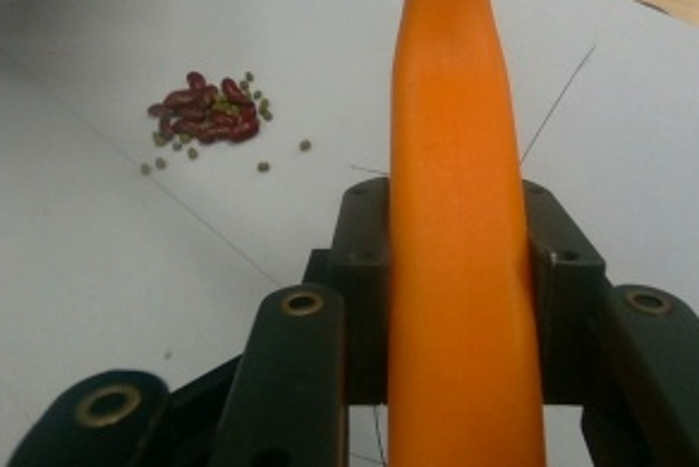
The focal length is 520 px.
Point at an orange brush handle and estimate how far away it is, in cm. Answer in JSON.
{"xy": [465, 384], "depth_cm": 7.3}
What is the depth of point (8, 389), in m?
0.186
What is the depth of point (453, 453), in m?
0.069
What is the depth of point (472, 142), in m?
0.093
